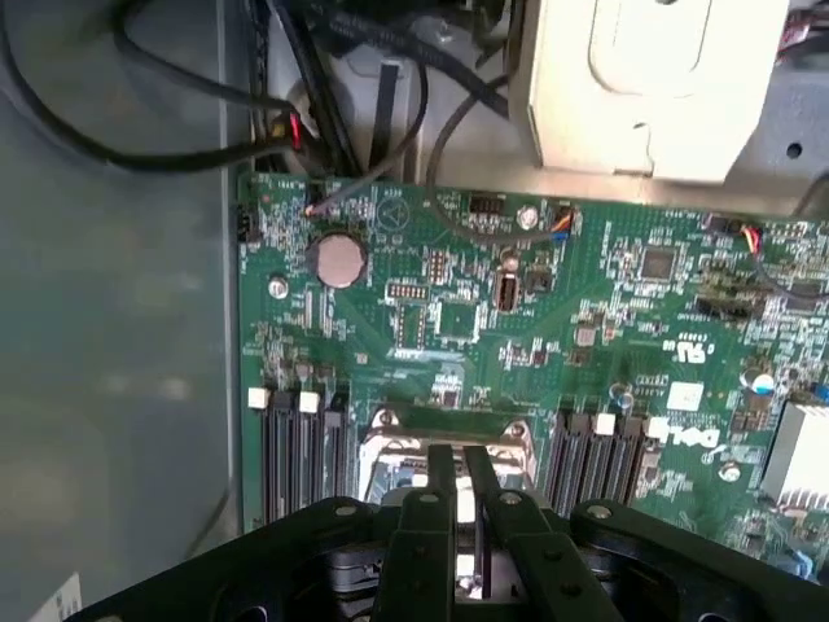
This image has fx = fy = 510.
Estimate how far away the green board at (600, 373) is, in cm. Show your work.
True size: about 23.3 cm
Endpoints: (241, 350), (812, 388)
Apparent size = sqrt((812 - 241)^2 + (388 - 350)^2) = 572 px
Depth = focal length * true size / apparent size = 510 * 23.3 / 572 = 20.8 cm
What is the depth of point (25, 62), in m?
0.093
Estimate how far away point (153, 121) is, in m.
0.136
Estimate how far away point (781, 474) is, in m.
0.204
